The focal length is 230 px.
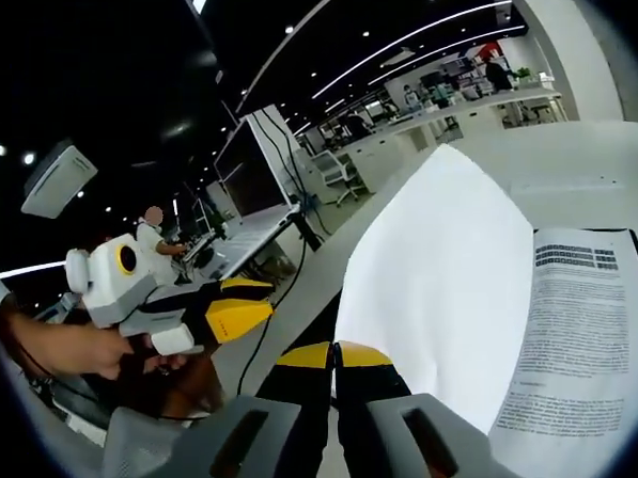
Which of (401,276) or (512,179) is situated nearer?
(401,276)

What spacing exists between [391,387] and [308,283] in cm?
41.1

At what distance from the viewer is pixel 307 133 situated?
204.93 inches

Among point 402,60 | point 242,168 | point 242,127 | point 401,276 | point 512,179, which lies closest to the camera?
point 401,276

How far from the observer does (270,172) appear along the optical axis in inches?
18.68

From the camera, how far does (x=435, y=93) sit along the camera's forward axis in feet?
13.24

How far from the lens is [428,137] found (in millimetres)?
2729

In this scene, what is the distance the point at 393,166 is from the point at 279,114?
3.15 meters

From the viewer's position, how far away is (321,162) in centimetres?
325.7

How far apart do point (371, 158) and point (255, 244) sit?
2467 mm

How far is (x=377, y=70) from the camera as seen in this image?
180.05 inches

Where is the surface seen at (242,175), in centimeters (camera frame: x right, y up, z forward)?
(-21.4, 17.7, 58.5)

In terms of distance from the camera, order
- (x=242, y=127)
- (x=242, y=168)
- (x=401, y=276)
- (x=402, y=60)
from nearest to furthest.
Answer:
(x=401, y=276), (x=242, y=127), (x=242, y=168), (x=402, y=60)

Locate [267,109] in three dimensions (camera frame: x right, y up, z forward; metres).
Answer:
(-1.129, 2.808, 4.217)

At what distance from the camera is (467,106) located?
1.73m

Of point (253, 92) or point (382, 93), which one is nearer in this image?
point (253, 92)

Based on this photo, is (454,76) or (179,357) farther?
(454,76)

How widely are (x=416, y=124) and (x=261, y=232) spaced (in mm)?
2421

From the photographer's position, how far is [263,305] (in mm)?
152

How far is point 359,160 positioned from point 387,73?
4019mm

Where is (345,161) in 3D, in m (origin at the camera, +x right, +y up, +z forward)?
(0.386, 1.143, 3.172)

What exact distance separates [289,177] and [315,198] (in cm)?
75.1

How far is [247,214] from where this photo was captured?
2.321 feet
